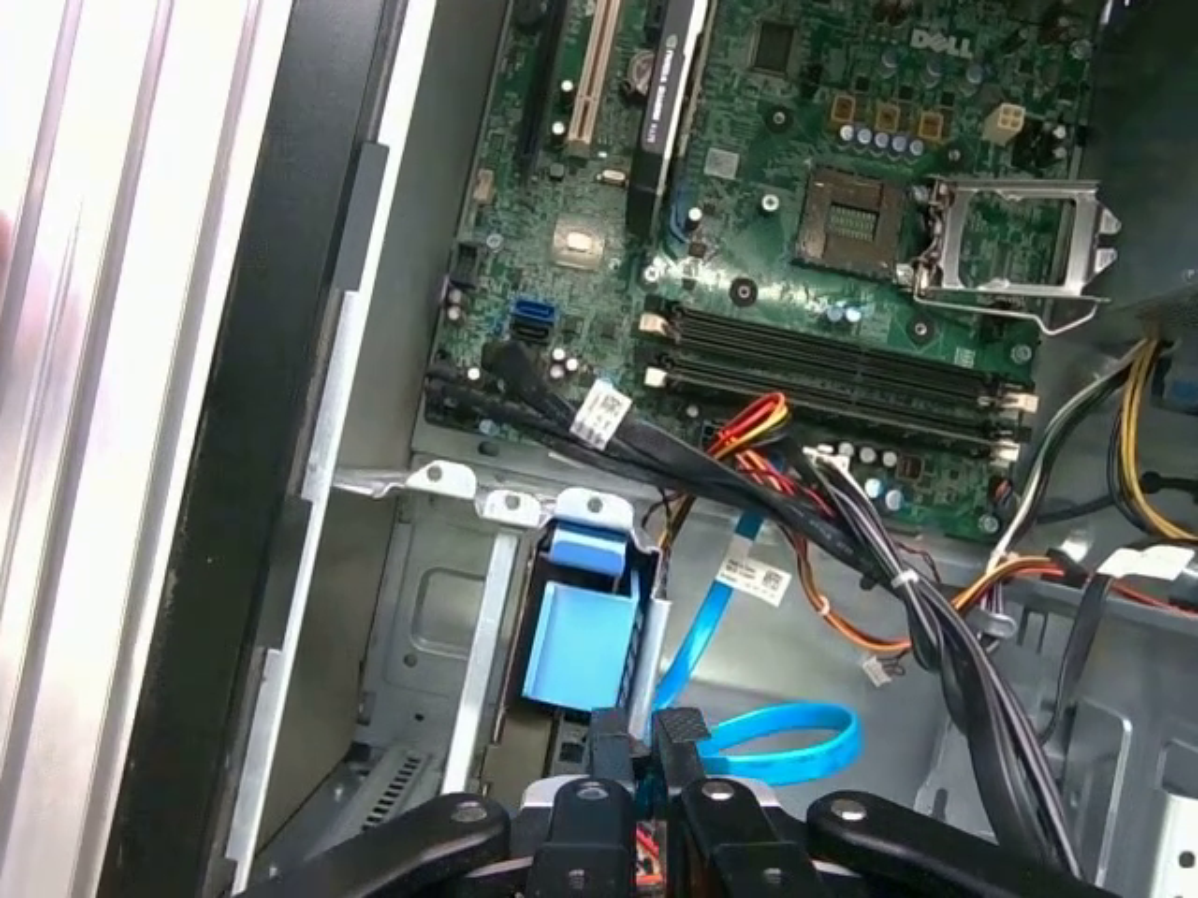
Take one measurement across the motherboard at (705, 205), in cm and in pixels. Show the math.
True size ≈ 24.1 cm
Edges: (479, 159), (1059, 278)
Size in the image = sqrt((1059 - 479)^2 + (278 - 159)^2) = 592 px
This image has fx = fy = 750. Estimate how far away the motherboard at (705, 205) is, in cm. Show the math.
Depth = focal length * true size / size in the image = 750 * 24.1 / 592 = 30.5 cm
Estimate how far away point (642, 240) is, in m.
0.31
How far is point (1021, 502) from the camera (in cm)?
29.9
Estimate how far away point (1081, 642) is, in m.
0.23
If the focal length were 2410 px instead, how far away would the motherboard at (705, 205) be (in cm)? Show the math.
Depth = focal length * true size / size in the image = 2410 * 24.1 / 592 = 98.1 cm
